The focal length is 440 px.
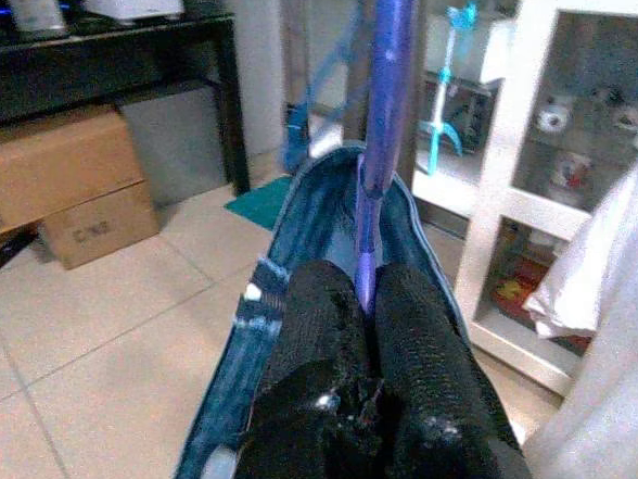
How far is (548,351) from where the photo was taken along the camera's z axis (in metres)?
0.985

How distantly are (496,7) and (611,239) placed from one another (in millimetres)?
855

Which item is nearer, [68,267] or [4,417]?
[4,417]

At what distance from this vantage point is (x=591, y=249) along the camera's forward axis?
19.64 inches

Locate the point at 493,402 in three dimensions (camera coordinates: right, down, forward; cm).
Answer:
(2.5, 2.3, 6.1)

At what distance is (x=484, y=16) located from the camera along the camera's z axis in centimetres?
109.8

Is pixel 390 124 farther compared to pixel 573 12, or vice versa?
pixel 573 12

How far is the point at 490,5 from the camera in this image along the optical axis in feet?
3.594

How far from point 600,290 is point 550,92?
44.8 centimetres

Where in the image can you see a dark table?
(105,45)

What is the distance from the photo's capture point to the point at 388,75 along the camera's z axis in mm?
68

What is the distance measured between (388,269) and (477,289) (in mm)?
956

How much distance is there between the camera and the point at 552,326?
585mm

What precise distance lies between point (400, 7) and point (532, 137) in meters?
0.857

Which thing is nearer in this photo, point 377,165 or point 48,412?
point 377,165

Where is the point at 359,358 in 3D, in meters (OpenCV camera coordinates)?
(0.006, 0.018, 0.065)

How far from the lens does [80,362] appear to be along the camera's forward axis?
1088mm

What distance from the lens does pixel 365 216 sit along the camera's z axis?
0.089 m
